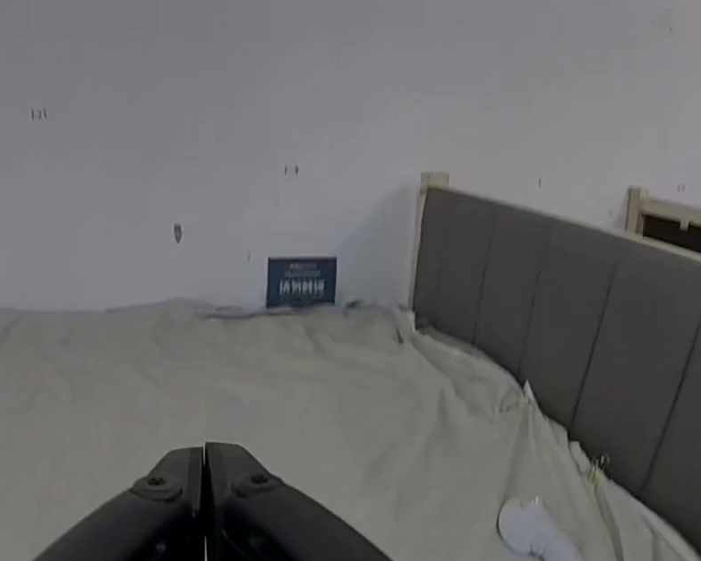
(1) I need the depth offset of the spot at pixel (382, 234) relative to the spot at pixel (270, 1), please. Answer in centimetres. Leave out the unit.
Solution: 24.4
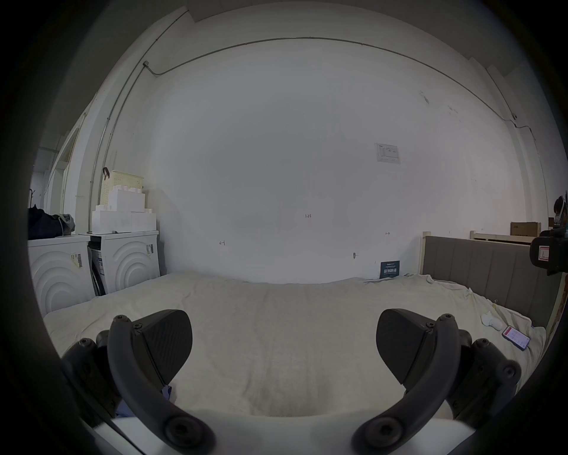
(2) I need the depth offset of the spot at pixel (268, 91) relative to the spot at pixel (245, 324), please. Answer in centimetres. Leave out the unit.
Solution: 59.1
